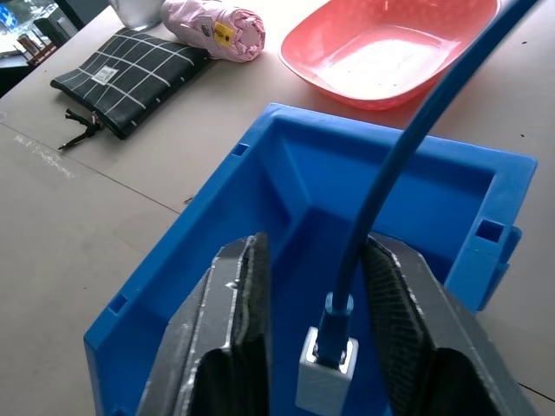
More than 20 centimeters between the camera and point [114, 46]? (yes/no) Yes.
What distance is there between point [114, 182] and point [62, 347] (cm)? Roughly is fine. Looks like 17 centimeters.
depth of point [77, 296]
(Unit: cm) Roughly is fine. About 28 centimeters.
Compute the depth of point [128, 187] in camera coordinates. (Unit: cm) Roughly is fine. That's 34 centimeters.
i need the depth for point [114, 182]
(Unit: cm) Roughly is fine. I'd say 36 centimeters.
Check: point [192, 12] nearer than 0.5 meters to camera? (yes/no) Yes.
